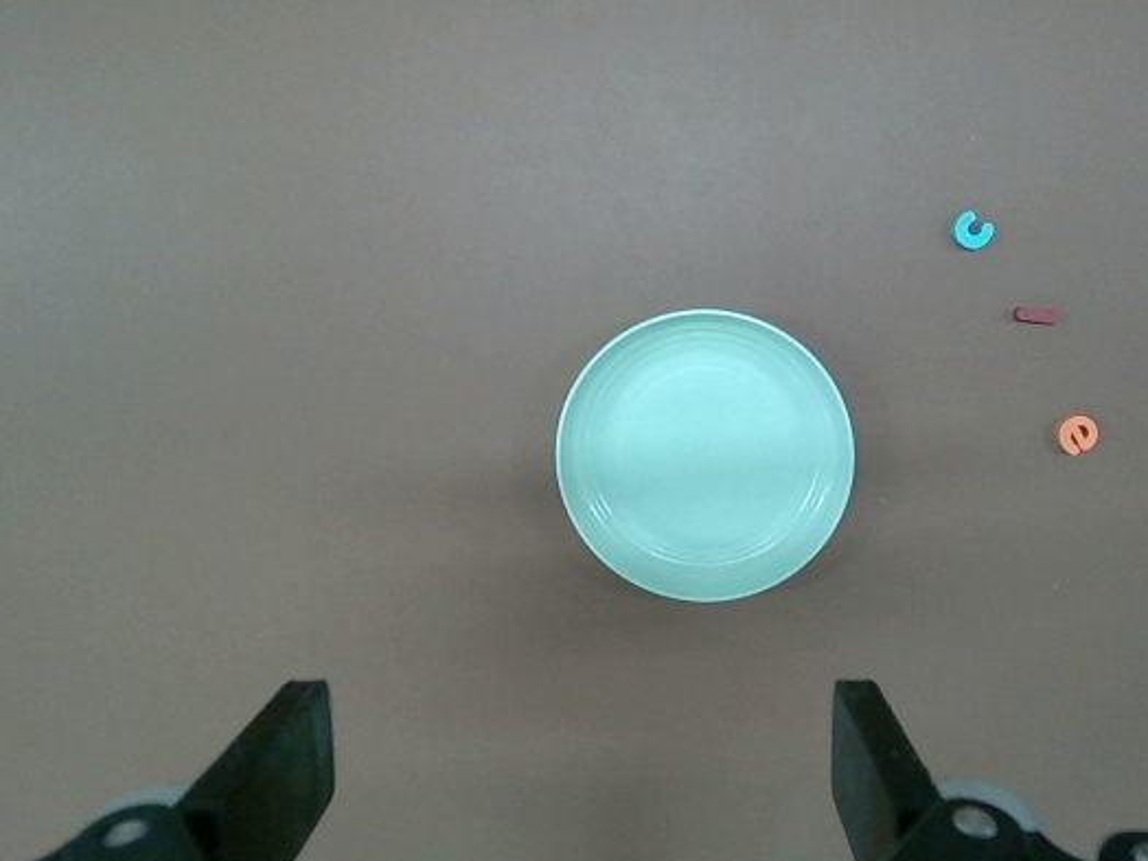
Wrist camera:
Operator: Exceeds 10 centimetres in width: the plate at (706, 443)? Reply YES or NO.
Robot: YES
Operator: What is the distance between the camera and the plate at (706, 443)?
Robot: about 22.8 inches
